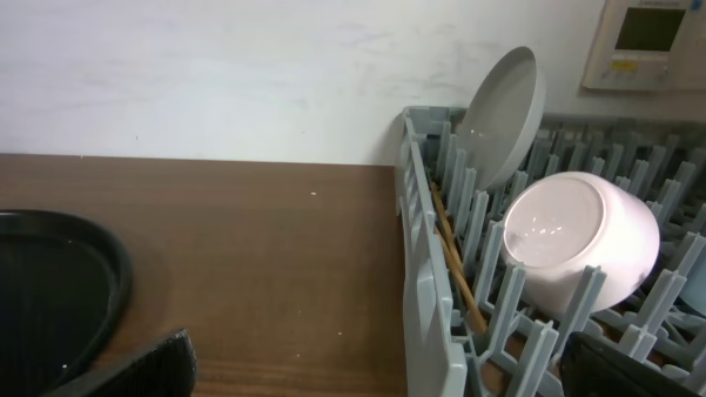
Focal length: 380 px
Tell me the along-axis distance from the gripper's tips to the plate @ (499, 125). 35.3 cm
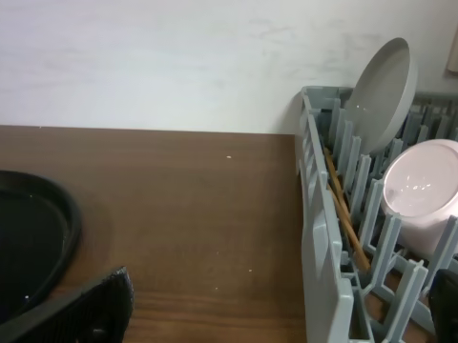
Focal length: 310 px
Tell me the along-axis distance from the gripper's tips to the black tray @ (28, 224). 22.2 cm
